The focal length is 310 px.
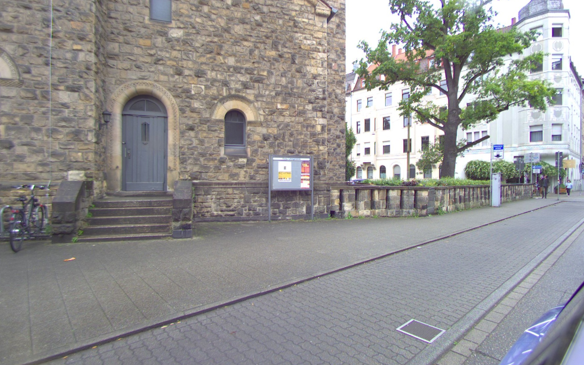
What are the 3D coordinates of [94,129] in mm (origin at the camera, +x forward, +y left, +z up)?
(7363, 4784, 1226)

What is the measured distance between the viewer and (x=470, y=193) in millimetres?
14742

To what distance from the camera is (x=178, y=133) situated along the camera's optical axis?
893 centimetres

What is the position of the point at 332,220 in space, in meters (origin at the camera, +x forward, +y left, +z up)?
(9.72, -1.27, -1.17)

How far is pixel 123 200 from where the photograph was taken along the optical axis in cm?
741

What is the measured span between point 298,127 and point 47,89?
659 cm

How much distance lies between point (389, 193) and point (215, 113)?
652 centimetres

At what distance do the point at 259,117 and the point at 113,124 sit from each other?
409 centimetres

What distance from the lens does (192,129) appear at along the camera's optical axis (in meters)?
8.98

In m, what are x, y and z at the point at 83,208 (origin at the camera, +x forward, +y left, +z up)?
(6.70, 4.58, -0.55)

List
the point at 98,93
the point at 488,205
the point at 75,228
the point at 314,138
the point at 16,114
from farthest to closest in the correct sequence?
1. the point at 488,205
2. the point at 314,138
3. the point at 98,93
4. the point at 16,114
5. the point at 75,228

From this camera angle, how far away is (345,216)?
10419 millimetres

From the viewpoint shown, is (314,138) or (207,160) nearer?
(207,160)

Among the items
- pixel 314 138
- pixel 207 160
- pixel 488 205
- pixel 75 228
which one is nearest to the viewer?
pixel 75 228

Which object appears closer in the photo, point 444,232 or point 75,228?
point 75,228

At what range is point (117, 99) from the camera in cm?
841

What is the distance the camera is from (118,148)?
8.51 metres

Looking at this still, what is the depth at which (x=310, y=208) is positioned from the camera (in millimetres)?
10017

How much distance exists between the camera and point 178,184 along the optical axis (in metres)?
7.09

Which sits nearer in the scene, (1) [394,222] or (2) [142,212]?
(2) [142,212]

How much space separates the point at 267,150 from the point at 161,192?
337cm

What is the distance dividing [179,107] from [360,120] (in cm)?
4407

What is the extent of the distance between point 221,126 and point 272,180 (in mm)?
2173
